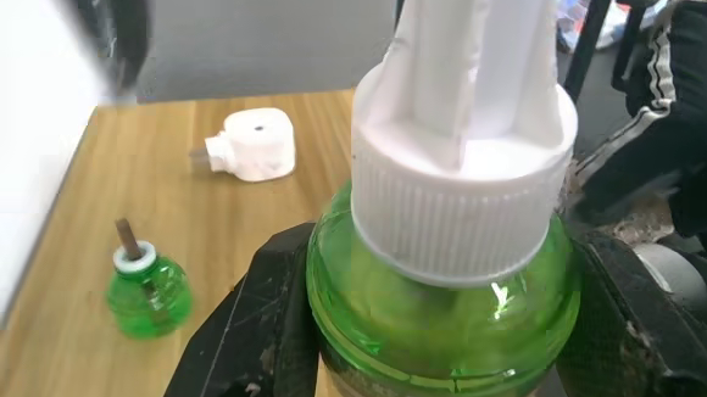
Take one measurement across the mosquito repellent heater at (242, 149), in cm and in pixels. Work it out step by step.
Physical size: about 5.9 cm
Opposite edges: (239, 111), (246, 181)
Size in pixels = sqrt((246 - 239)^2 + (181 - 111)^2) = 70 px
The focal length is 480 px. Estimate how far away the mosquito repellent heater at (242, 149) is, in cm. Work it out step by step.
Distance from the camera = focal length * physical size / size in pixels = 480 * 5.9 / 70 = 40.5 cm
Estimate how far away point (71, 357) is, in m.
0.260
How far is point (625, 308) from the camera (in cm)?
6.2
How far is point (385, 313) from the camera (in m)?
0.063
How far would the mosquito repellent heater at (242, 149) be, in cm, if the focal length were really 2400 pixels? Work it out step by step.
Distance from the camera = focal length * physical size / size in pixels = 2400 * 5.9 / 70 = 202.3 cm
